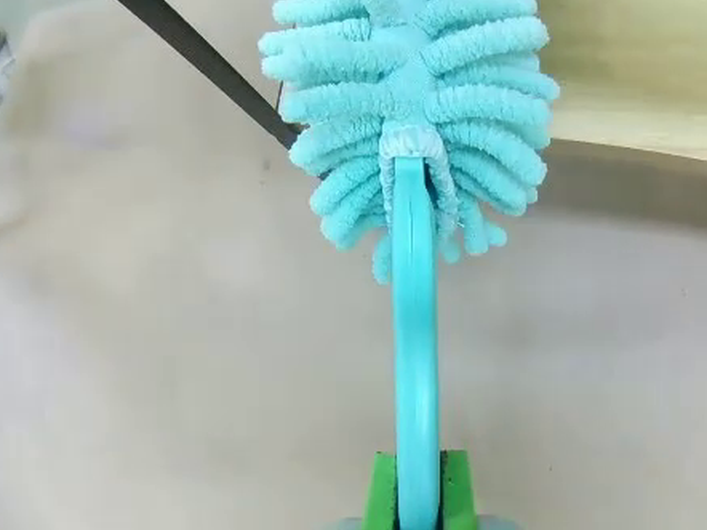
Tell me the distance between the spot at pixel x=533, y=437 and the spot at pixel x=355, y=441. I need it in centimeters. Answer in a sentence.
The straight-line distance between the spot at pixel x=533, y=437 and the spot at pixel x=355, y=441 is 11 centimeters.

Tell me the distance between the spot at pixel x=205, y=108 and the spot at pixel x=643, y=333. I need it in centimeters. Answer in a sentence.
The straight-line distance between the spot at pixel x=205, y=108 and the spot at pixel x=643, y=333 is 36 centimeters.

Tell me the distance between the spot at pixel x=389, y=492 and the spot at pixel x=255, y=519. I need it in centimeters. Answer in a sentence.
The straight-line distance between the spot at pixel x=389, y=492 and the spot at pixel x=255, y=519 is 30 centimeters.

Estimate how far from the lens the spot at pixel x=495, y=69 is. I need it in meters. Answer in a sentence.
From where the picture was taken, the spot at pixel x=495, y=69 is about 0.13 meters away.

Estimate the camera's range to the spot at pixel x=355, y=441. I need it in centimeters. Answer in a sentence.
From where the picture was taken, the spot at pixel x=355, y=441 is about 37 centimeters away.

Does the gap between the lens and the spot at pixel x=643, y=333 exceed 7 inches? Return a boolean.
True

